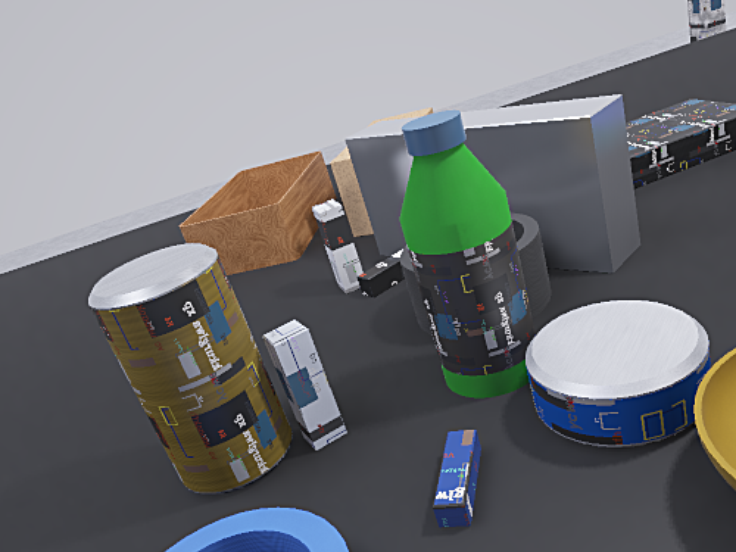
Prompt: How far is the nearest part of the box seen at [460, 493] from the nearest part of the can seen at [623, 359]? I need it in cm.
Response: 3.3

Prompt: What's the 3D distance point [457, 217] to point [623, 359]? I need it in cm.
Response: 10.3

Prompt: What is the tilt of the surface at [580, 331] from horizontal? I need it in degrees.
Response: 0

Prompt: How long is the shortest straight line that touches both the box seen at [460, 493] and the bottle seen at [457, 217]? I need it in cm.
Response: 4.4

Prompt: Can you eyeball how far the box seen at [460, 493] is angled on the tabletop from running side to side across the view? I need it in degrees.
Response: 76

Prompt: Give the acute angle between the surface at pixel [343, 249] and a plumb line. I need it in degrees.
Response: 0

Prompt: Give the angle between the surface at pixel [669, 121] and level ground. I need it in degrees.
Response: 0

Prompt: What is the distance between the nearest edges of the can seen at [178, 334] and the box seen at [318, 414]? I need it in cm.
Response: 0.6

